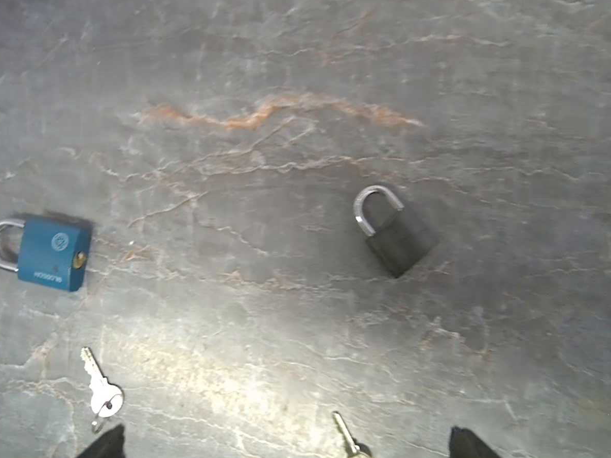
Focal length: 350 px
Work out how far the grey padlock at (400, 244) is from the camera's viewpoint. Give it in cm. about 20.0 centimetres
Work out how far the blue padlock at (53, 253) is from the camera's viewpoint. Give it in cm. about 21.0 centimetres
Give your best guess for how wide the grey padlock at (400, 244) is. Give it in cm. about 2.9 centimetres
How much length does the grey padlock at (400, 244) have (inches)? about 2.0 inches
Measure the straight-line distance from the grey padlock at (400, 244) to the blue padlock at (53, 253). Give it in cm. about 20.8 centimetres
